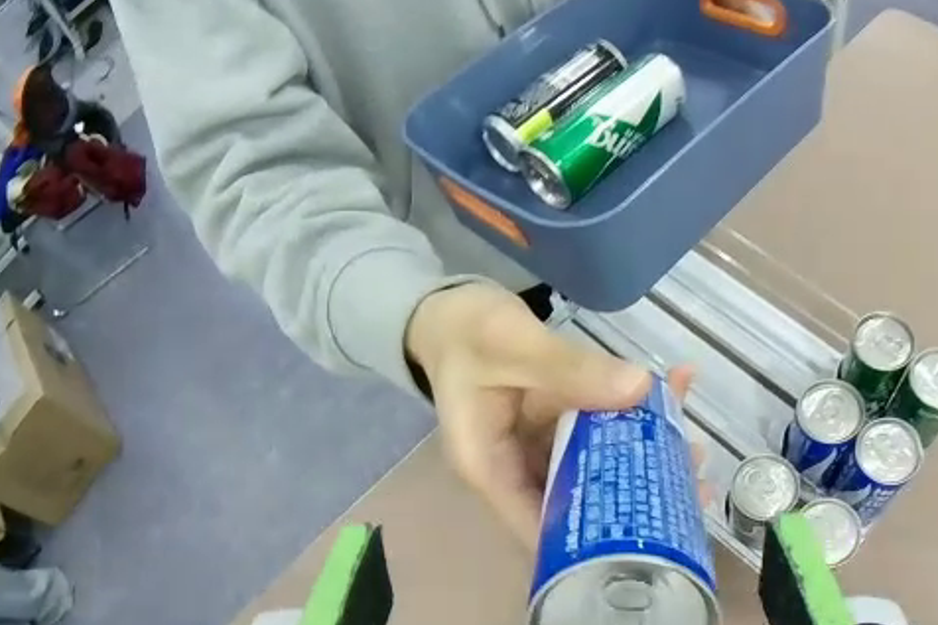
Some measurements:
If you extend the line from the blue can at [830, 418] through the green can at [637, 103] beyond the green can at [637, 103], does it keep heading right or left horizontally?
[A] left
[B] right
[A]
Which side of the blue can at [830, 418] do I nudge, right or left, so it ends up closer to the middle of the image?
[A] right
[B] left
[A]
Which side of centre, right or left, is the only one the green can at [637, 103] is present in?
[A] right
[B] left
[A]
